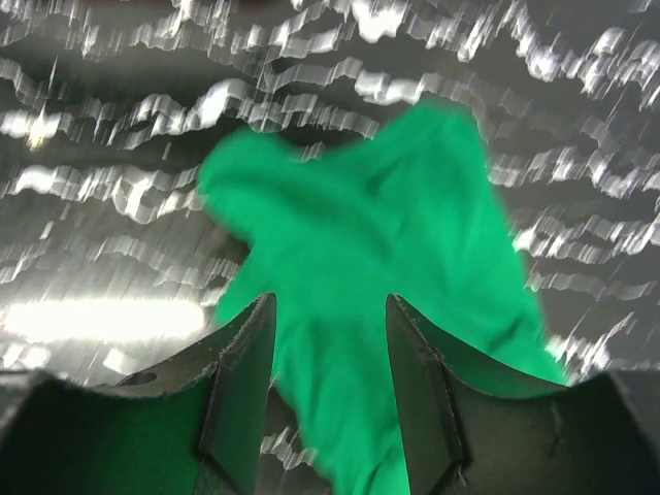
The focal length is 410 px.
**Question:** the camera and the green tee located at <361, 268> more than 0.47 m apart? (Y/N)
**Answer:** N

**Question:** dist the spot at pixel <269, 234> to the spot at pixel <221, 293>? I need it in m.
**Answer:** About 0.054 m

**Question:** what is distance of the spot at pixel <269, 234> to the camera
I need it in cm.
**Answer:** About 25.5 cm

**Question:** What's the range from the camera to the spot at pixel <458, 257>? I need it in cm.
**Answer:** About 29.6 cm

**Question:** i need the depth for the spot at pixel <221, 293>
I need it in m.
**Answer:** About 0.270 m

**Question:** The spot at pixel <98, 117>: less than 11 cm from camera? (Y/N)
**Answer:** N

